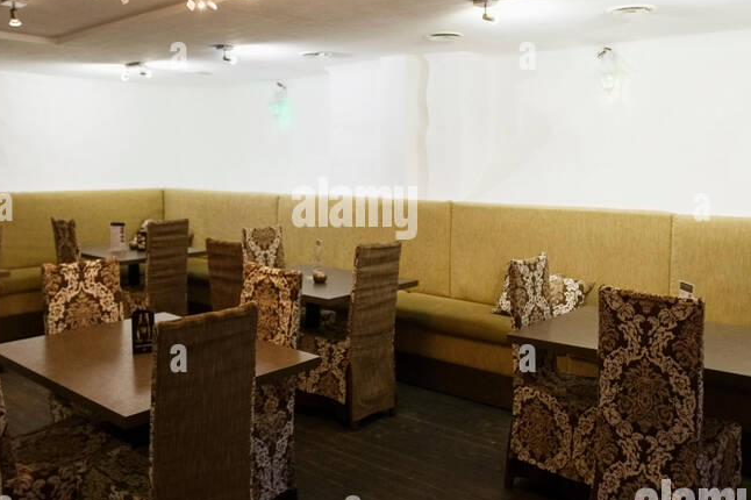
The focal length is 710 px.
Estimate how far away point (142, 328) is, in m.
2.900
